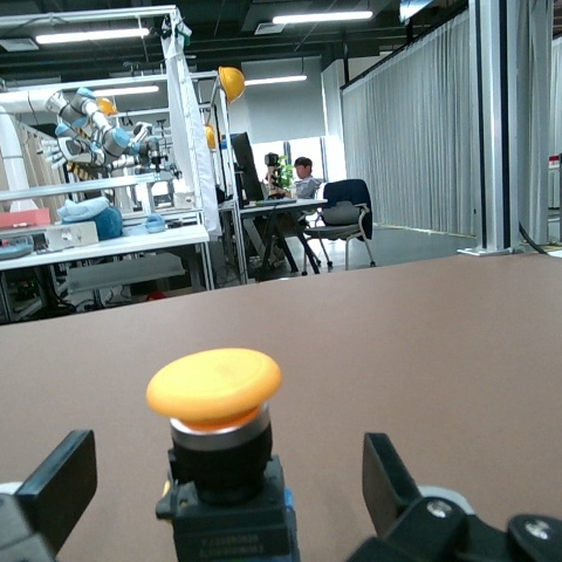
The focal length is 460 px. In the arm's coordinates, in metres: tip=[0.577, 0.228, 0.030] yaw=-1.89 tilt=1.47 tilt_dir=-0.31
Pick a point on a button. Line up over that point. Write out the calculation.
Button: pixel (216, 386)
Where the gripper would land: (240, 535)
Gap right in the image: about 0.005 m (as if seen from straight overhead; perspective puts the point's pixel left of the landing spot)
Gap up in the image: about -0.041 m (as if seen from straight overhead; perspective puts the point's pixel above the landing spot)
Image right, in the arm's axes = (cos(yaw), sin(yaw)) = (cos(-1.89), sin(-1.89)) = (-0.314, -0.949)
Image up, in the arm's axes = (-sin(yaw), cos(yaw)) = (0.949, -0.314)
Move = gap right * image right + gap up * image up = 0.005 * (-0.314, -0.949) + (-0.041) * (0.949, -0.314) = (-0.040, 0.008) m
Goal = tip + move = (0.577, 0.228) + (-0.040, 0.008) = (0.537, 0.236) m
Length of the move = sqrt((-0.040)^2 + 0.008^2) = 0.041 m
Lined up before the move (within 0.02 m)? 0.041 >= 0.02, so no
